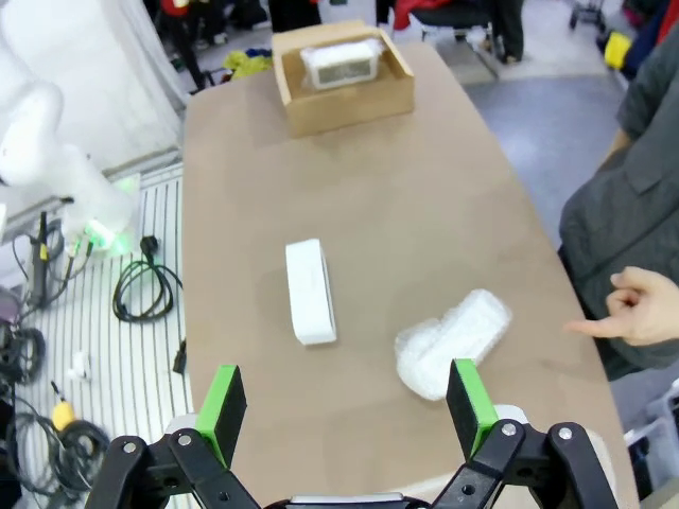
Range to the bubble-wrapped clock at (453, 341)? Around 43.2 centimeters.
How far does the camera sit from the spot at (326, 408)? Around 49.6 centimeters.
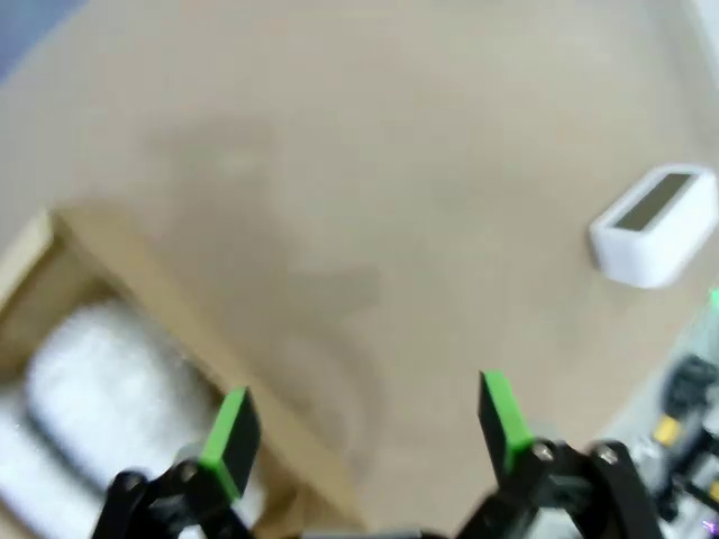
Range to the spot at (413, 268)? Around 27.8 centimeters.
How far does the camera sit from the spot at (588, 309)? Around 33.3 centimeters.
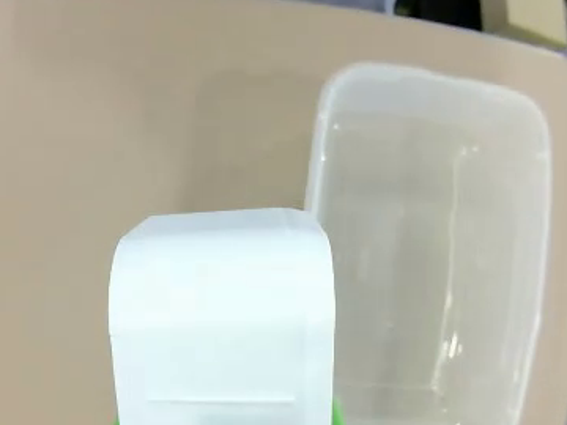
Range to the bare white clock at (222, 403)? Around 10.4 centimeters.
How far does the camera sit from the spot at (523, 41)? Around 136.2 centimeters.
